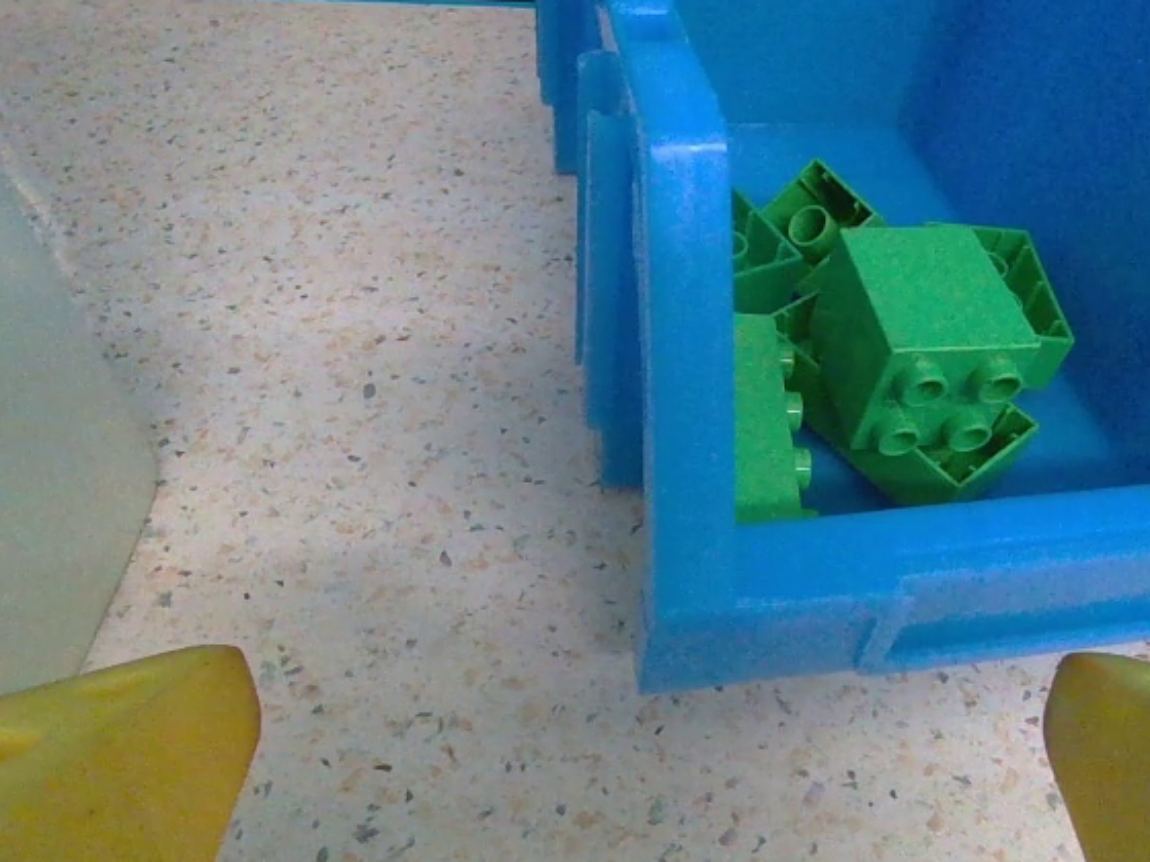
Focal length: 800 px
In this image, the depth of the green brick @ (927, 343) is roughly 16 centimeters.
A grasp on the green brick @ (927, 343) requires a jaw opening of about 5 centimeters.
